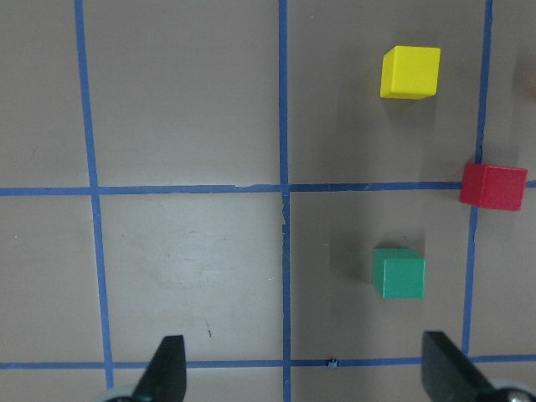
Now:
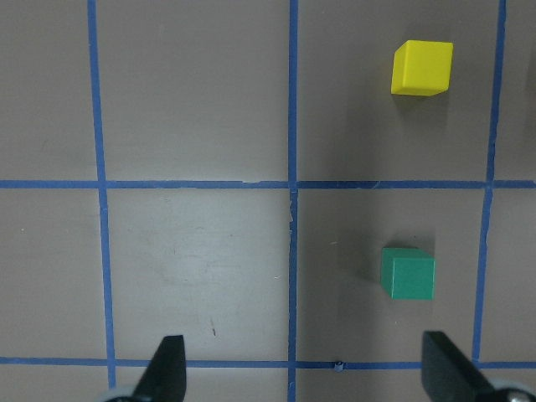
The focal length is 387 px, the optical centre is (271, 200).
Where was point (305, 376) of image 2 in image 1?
[299, 374]
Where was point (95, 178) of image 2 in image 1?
[87, 185]
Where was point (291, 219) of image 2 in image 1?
[284, 222]
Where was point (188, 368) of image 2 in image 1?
[187, 369]
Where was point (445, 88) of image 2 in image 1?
[433, 92]
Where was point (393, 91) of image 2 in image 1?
[382, 95]
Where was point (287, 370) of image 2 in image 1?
[282, 369]
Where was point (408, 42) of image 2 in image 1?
[396, 48]
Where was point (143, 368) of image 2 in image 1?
[141, 369]
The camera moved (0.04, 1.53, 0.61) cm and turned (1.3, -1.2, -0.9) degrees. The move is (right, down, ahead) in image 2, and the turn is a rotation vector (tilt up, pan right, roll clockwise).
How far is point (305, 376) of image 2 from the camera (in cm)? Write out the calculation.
In image 1: (299, 374)
Lens distortion: small
Without the rotation = (299, 374) rotated by (-1.3, 1.2, 0.9) degrees = (305, 385)
Disparity in y = 385 - 376 = 9 px, too small to triangulate
Estimated depth: about 51.8 cm
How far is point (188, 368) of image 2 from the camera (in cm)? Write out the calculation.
In image 1: (187, 369)
Lens distortion: small
Without the rotation = (187, 369) rotated by (-1.3, 1.2, 0.9) degrees = (192, 377)
Disparity in y = 377 - 368 = 9 px, too small to triangulate
Estimated depth: about 52.0 cm
